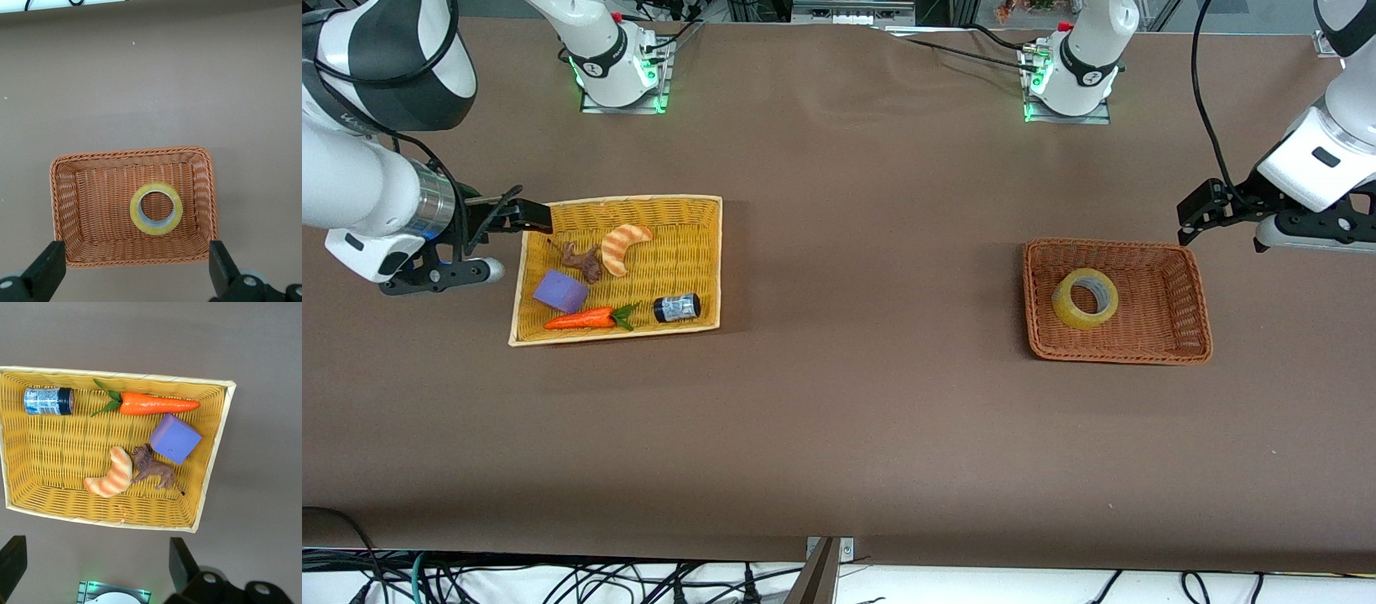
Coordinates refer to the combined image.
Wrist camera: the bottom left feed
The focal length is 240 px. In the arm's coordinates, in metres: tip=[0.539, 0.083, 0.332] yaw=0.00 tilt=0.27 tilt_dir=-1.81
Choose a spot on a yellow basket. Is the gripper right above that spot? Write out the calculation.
Yellow basket: at (2, 440)
Spot straight below the gripper: (120, 422)
Offset right in the picture ≈ -0.210 m
Offset up in the picture ≈ -0.019 m
Picture right, in the arm's axes = (cos(yaw), sin(yaw)) = (cos(0.00), sin(0.00)) = (1.000, 0.000)
Picture up, in the arm's axes = (-sin(yaw), cos(yaw)) = (0.000, 1.000)
Move = offset right × picture right + offset up × picture up = -0.210 × (1.000, 0.000) + (-0.019) × (0.000, 1.000) = (-0.210, -0.019) m
New position = tip + move = (0.539, 0.083) + (-0.210, -0.019) = (0.329, 0.064) m
Distance to move = √((-0.210)² + (-0.019)²) = 0.211 m
Lined up (within 0.02 m)? 0.211 ≥ 0.02, so no
